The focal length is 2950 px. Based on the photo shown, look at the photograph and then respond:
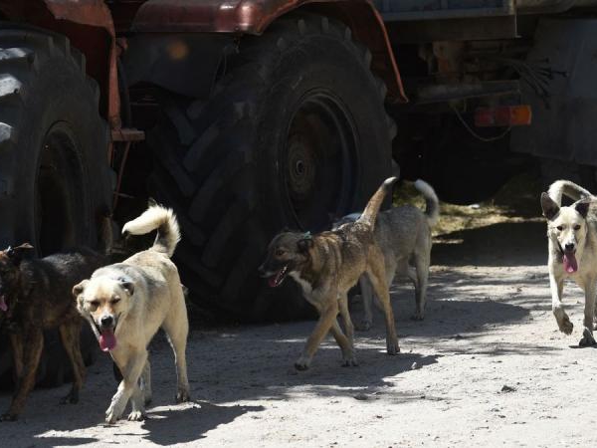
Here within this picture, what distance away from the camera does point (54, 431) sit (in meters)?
12.8

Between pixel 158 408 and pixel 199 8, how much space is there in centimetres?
415

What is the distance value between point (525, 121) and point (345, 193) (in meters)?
3.87

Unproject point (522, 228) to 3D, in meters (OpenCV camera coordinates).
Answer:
(2.09, 0.04, 27.53)

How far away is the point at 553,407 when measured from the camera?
13.2 metres

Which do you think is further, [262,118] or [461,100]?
[461,100]

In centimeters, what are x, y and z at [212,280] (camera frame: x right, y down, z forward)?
(-51, 33, 1747)

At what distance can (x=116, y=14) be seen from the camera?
1791 centimetres

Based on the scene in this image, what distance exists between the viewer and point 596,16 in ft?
82.0

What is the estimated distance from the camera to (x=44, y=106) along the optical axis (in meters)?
14.1

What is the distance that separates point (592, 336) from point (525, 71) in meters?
7.56

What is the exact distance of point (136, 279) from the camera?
520 inches

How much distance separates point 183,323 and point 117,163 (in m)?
2.98

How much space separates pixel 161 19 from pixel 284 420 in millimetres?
4967

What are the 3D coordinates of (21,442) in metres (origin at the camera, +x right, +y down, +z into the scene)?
(-1.16, 0.92, 12.40)

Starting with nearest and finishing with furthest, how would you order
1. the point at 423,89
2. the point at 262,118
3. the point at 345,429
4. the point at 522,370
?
the point at 345,429 < the point at 522,370 < the point at 262,118 < the point at 423,89

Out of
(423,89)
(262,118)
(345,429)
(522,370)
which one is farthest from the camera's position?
(423,89)

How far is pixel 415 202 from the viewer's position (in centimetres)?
3002

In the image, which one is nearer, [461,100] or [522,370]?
[522,370]

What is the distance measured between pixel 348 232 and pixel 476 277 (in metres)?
5.73

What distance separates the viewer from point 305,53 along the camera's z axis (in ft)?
61.4

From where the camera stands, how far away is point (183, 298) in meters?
14.5
